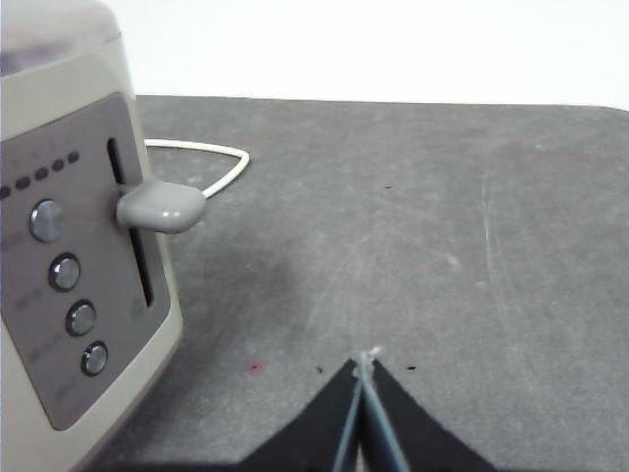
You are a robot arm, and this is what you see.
fingertip plane to the grey button seen at (94, 359)	6cm
the grey button seen at (94, 359) L-R distance from jaws	Left by 11cm
